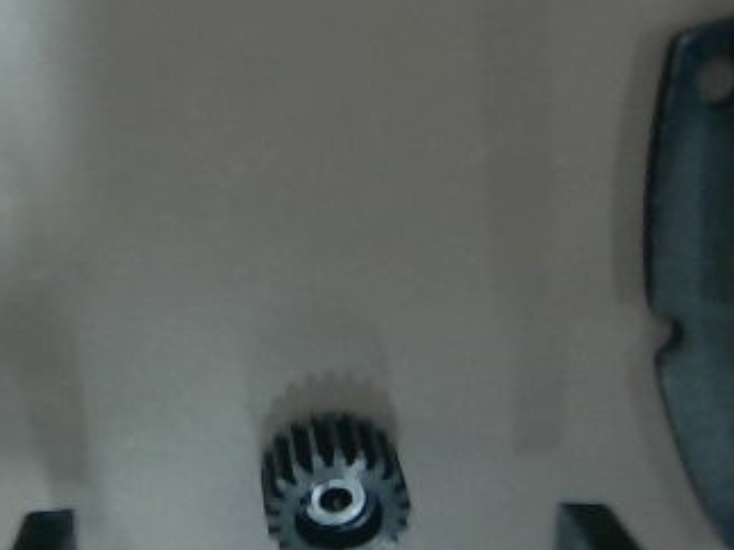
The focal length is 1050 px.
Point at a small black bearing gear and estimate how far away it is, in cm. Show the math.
Location: (332, 482)
Opposite edges: (265, 499), (403, 481)
Size in the image = sqrt((403 - 265)^2 + (499 - 481)^2) = 139 px
True size: about 2.0 cm
Distance from the camera = focal length * true size / size in the image = 1050 * 2.0 / 139 = 15.1 cm
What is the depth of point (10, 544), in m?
0.167
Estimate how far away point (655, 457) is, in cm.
16.8
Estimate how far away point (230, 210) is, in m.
0.149
